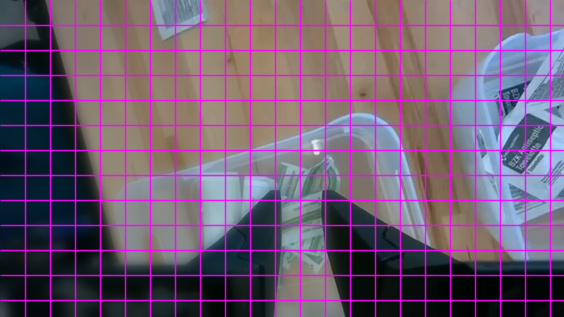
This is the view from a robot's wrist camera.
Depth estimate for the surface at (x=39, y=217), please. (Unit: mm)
575
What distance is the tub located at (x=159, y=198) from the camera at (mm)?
286
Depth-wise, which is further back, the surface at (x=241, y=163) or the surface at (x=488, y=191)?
surface at (x=241, y=163)
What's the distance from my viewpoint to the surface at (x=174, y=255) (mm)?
287
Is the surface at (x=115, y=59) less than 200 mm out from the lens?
Nope.
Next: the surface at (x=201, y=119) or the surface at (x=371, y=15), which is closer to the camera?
surface at (x=371, y=15)
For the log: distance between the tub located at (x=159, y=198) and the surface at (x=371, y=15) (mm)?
253
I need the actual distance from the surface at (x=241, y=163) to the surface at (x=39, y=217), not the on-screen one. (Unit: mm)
563
